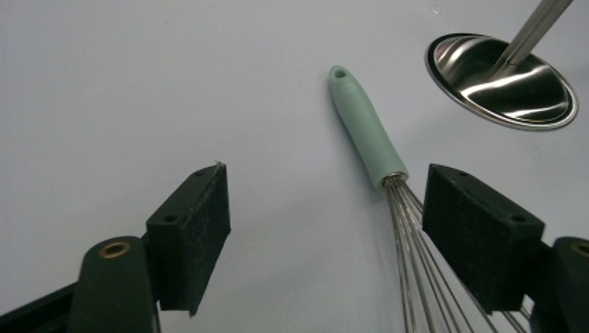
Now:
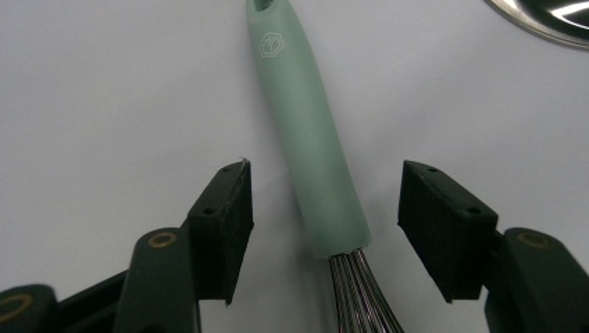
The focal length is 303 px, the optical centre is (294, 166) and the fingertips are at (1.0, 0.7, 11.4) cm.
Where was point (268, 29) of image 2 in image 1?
[346, 83]
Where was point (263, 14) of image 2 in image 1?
[340, 79]
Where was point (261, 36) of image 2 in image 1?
[341, 85]
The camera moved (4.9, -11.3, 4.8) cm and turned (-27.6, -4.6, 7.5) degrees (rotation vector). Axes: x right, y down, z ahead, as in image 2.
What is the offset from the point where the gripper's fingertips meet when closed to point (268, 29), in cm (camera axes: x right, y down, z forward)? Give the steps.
Match in image 1: (346, 83)
Lens distortion: small
Without the rotation = (346, 83) rotated by (27.6, 4.6, -7.5) degrees = (366, -131)
Parallax in y = -131 - 29 = -160 px
Pixels from centre = -131 - 166 = -297 px
Depth = (focal length * move down - pixels from centre * move ahead) / parallax = (303 * (-11.3) - (-297) * 4.8) / (-160) = (-3423.9 - (-1425.6)) / (-160) = -1998.3 / (-160) = 12.5 cm
Right of the camera = (x - centre x) * depth / focal length = (268 - 294) * 12.5 / 303 = -1.1 cm
Down from the camera = (y - centre y) * depth / focal length = (29 - 166) * 12.5 / 303 = -5.7 cm
Offset = (right, down, depth) - fingertips = (-1.1, -5.7, 12.5) - (1.0, 0.7, 11.4) = (-2.1, -6.4, 1.1) cm
Would the fingertips close on that exact spot? no
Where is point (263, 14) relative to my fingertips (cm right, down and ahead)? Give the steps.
Match in image 1: (340, 79)
Lens distortion: small
Without the rotation = (340, 79) rotated by (27.6, 4.6, -7.5) degrees = (358, -137)
Parallax in y = -137 - 14 = -151 px
Pixels from centre = -137 - 166 = -303 px
Depth = (focal length * move down - pixels from centre * move ahead) / parallax = (303 * (-11.3) - (-303) * 4.8) / (-151) = (-3423.9 - (-1454.4)) / (-151) = -1969.5 / (-151) = 13.0 cm
Right of the camera = (x - centre x) * depth / focal length = (263 - 294) * 13.0 / 303 = -1.3 cm
Down from the camera = (y - centre y) * depth / focal length = (14 - 166) * 13.0 / 303 = -6.5 cm
Offset = (right, down, depth) - fingertips = (-1.3, -6.5, 13.0) - (1.0, 0.7, 11.4) = (-2.3, -7.2, 1.6) cm
Would the fingertips close on that exact spot? no
